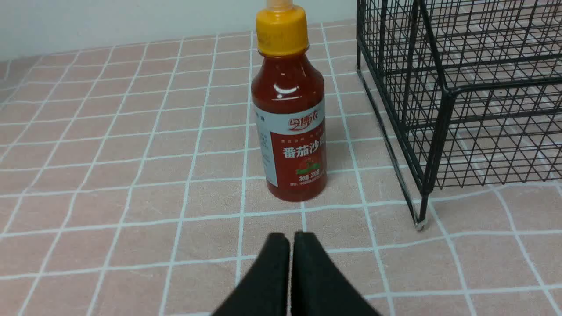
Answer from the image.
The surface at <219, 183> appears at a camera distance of 0.341 meters.
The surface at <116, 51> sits 0.555 meters from the camera.
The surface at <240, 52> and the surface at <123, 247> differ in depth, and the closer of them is the surface at <123, 247>.
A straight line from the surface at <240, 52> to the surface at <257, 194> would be 0.260 meters long.
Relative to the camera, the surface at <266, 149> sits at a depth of 0.294 meters.
